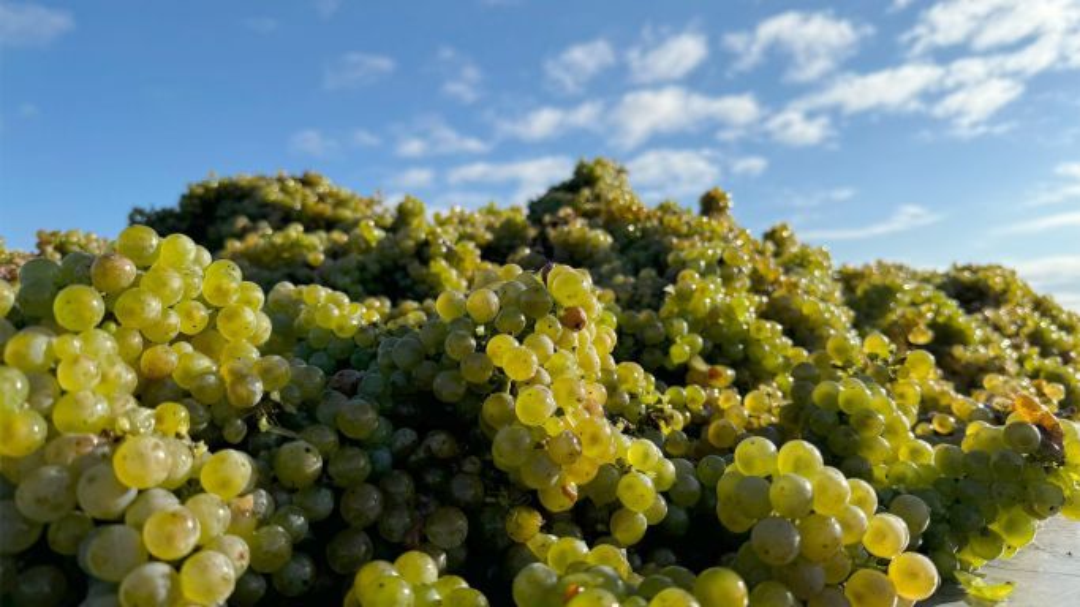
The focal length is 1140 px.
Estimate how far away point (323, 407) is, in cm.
31.8
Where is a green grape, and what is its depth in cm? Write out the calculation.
Location: (111, 552)
Opposite edges: (79, 561), (141, 544)
Apparent size = √((141 - 79)² + (561 - 544)²) = 64 px
Physical size ≈ 1.4 cm
Depth = focal length × physical size / apparent size = 1140 × 1.4 / 64 = 24.9 cm
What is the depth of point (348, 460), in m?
0.302
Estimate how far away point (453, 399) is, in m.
0.327
